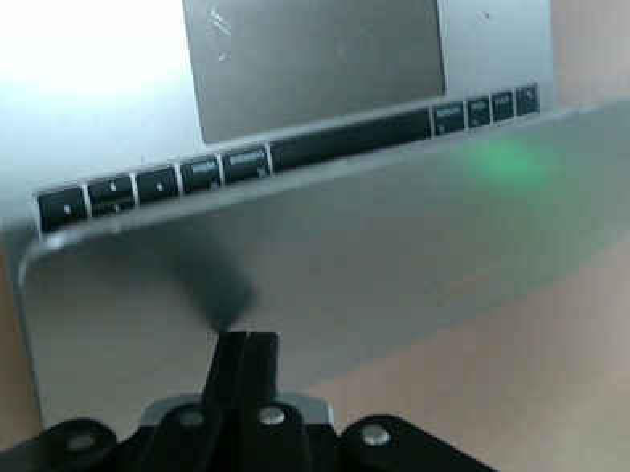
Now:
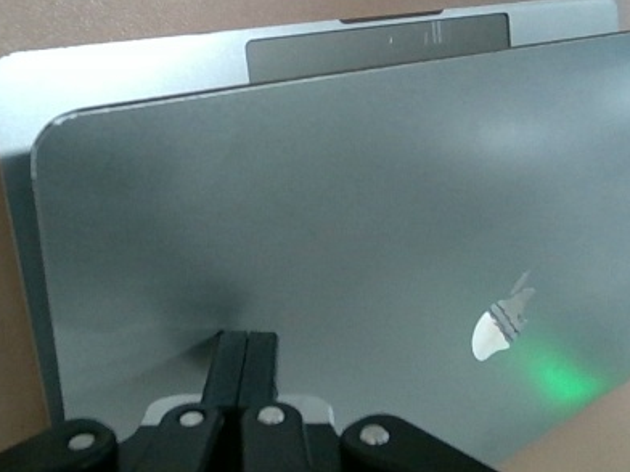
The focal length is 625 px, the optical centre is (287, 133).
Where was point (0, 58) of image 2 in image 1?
out of view
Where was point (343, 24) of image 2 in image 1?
out of view
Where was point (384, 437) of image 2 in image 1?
on the gripper
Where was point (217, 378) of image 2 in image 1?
on the gripper
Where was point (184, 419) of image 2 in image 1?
on the gripper
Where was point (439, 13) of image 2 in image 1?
out of view
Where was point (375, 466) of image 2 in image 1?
on the gripper
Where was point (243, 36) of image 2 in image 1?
out of view
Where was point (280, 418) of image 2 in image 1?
on the gripper
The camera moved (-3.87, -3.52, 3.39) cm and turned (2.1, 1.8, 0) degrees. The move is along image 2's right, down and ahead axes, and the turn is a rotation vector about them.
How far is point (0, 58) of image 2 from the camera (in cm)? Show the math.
Same point in image 1: out of view, so can't triangulate
Depth by eye ≈ 18.1 cm
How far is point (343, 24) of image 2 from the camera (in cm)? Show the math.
Same point in image 1: out of view, so can't triangulate
Depth by eye ≈ 24.2 cm
